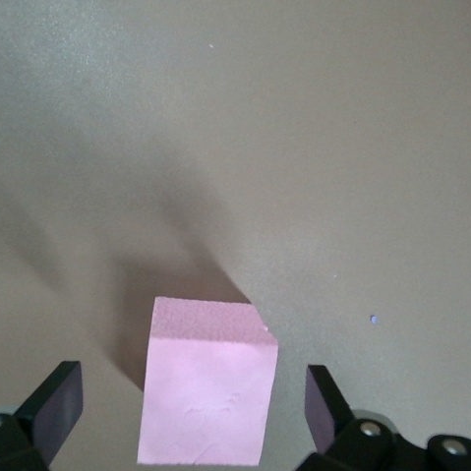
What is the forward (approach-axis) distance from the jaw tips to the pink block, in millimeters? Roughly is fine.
12
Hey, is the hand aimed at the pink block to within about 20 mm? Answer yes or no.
yes
